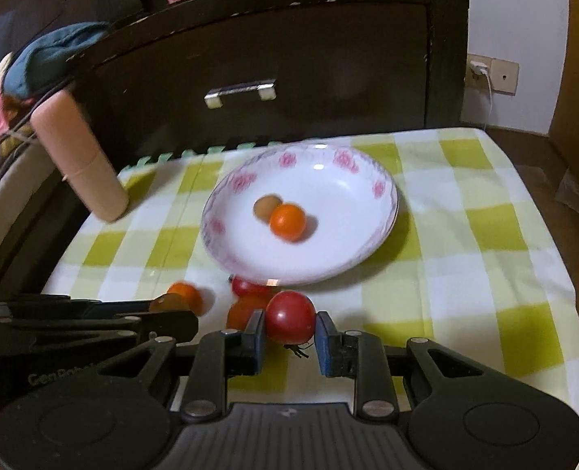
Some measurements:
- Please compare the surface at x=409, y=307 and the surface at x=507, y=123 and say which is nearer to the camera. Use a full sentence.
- Weighing the surface at x=409, y=307 against the surface at x=507, y=123 for camera distance, the nearer is the surface at x=409, y=307.
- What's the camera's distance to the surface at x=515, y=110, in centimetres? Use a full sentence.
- The surface at x=515, y=110 lies at roughly 61.2 centimetres from the camera.
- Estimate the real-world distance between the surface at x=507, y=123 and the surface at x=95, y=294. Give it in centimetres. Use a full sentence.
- Between the surface at x=507, y=123 and the surface at x=95, y=294, the distance is 98.5 centimetres.
